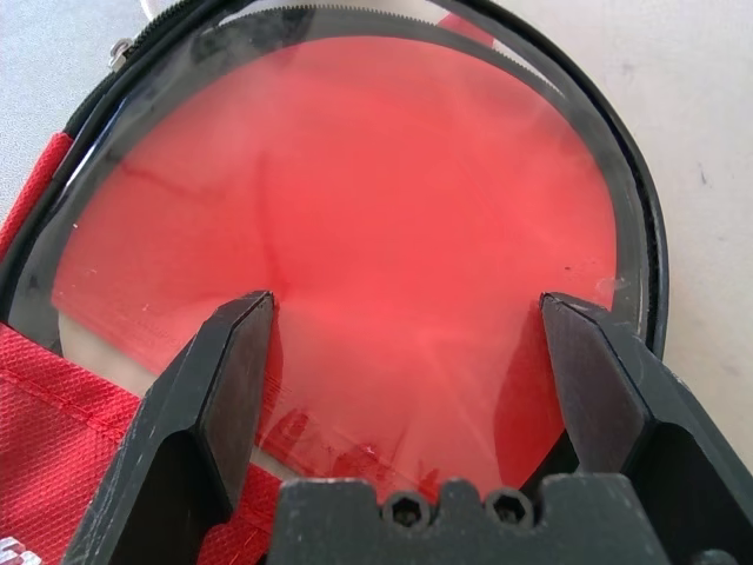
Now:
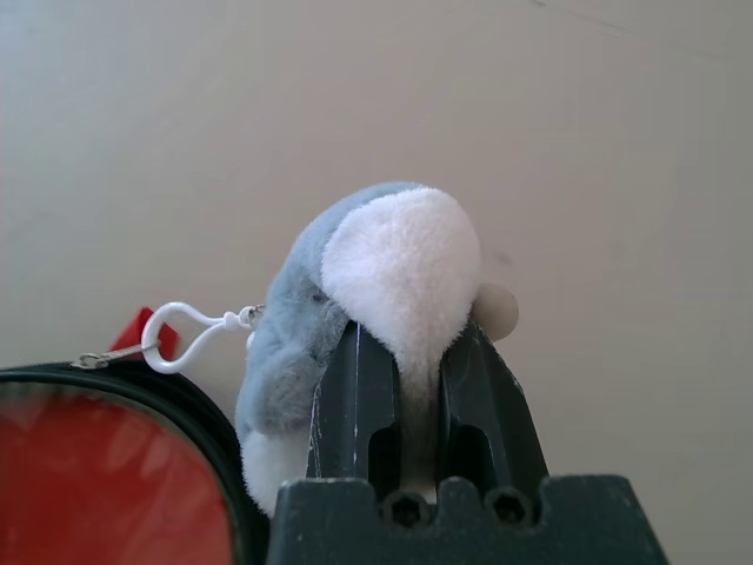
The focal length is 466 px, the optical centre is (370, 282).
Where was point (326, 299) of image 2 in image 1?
out of view
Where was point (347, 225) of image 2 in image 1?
out of view
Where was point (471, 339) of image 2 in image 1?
on the gripper
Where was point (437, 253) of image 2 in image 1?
out of view
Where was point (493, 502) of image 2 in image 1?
on the gripper
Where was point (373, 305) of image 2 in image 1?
out of view
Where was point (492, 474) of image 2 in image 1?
on the gripper
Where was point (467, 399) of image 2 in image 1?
on the gripper
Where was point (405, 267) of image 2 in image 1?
out of view
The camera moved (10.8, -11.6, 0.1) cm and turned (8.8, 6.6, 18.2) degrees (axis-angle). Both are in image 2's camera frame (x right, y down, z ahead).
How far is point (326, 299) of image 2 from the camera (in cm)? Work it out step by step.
Same point in image 1: out of view, so can't triangulate
Depth by eye ≈ 10.9 cm
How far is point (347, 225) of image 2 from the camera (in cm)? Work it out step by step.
Same point in image 1: out of view, so can't triangulate
Depth by eye ≈ 10.4 cm
